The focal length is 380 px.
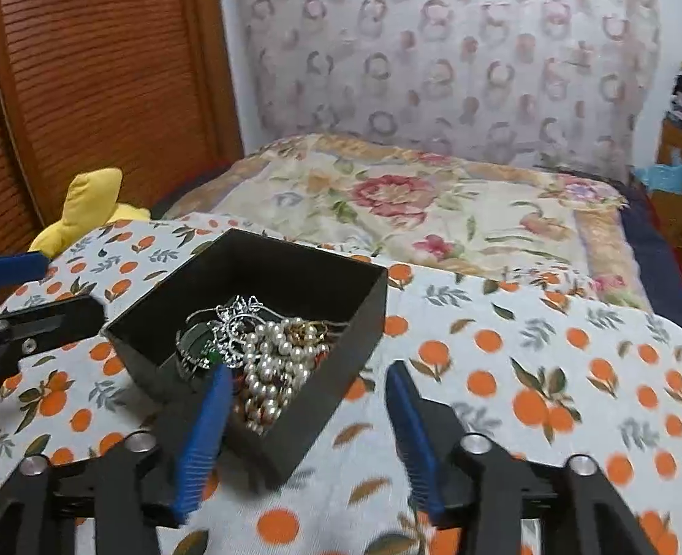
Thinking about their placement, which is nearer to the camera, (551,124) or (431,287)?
(431,287)

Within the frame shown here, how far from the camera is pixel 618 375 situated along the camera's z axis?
0.21 metres

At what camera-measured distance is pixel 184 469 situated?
67 mm

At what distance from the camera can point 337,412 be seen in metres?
0.21

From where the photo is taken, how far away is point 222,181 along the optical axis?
1.11 m

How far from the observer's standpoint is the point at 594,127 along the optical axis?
5.013 ft

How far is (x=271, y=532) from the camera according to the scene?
0.16 meters

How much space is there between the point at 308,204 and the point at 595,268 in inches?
30.50

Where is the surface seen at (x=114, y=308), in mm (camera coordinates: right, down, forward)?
(-203, 28, 297)

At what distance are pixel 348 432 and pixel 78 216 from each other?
0.58m

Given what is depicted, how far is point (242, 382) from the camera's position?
217 millimetres

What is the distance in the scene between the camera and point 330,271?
24.7 cm

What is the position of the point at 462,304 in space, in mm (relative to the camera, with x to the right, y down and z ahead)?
(95, 21, 284)

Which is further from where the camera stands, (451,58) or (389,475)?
(451,58)

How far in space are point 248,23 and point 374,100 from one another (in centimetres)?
89.0

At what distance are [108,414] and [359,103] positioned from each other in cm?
205.0

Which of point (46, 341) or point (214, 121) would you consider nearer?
point (46, 341)

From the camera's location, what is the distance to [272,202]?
40.31 inches

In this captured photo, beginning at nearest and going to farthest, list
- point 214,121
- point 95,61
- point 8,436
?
point 8,436, point 95,61, point 214,121

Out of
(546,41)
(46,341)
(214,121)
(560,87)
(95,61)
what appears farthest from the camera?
(560,87)

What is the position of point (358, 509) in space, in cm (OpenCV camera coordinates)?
(1.1, 11.8, 16.6)

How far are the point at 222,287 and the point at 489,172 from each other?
3.786 feet

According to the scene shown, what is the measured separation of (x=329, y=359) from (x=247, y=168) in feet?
3.62
